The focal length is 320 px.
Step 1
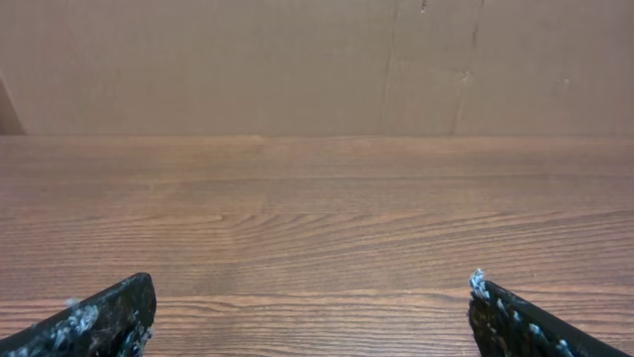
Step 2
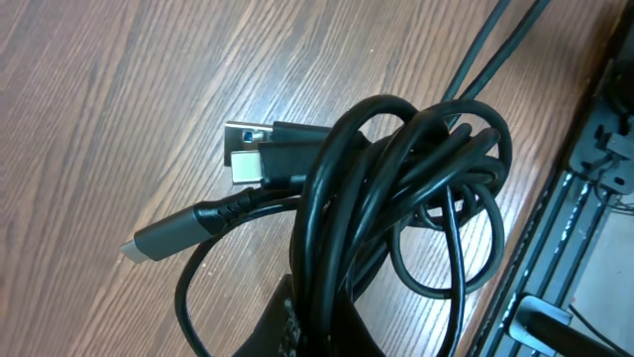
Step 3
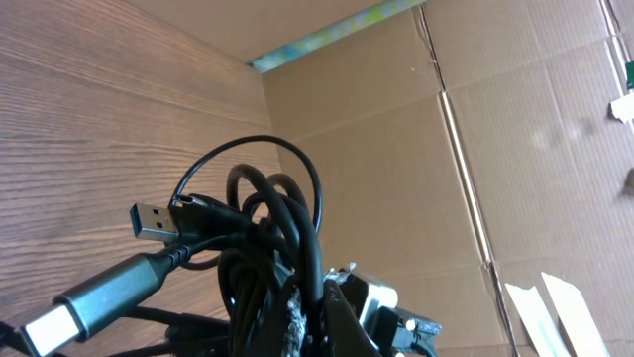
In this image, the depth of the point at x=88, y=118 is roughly 43.4 cm.
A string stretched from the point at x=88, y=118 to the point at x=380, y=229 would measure 60.1 cm.
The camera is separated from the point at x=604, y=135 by 58.5 cm.
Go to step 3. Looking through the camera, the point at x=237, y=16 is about 65.0 cm away.
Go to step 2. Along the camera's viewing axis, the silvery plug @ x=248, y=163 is 9.8 cm out.
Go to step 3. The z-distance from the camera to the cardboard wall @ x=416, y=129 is 72.8 cm.
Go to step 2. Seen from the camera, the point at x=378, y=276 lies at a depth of 33.3 cm.
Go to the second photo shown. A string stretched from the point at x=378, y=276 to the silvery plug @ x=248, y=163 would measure 27.1 cm.
